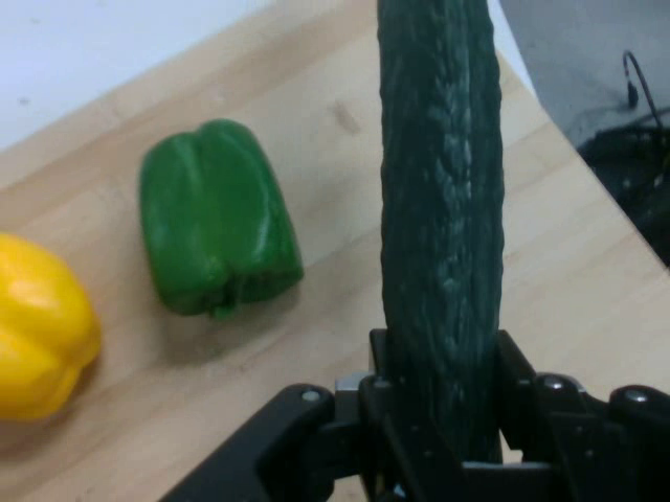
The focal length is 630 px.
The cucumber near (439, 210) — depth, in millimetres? In camera coordinates, the cucumber near (439, 210) has a depth of 157 mm.
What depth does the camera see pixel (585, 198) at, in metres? Pixel (585, 198) is at a depth of 0.334 m.
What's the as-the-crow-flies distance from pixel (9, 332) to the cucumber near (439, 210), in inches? A string stretched from pixel (9, 332) to the cucumber near (439, 210) would measure 7.3 in.
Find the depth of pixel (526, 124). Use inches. In this image, the depth of pixel (526, 124) is roughly 13.5 in.
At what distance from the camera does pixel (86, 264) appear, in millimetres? From the lens, pixel (86, 264) is about 324 mm away.
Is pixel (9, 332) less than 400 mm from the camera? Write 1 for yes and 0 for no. 1
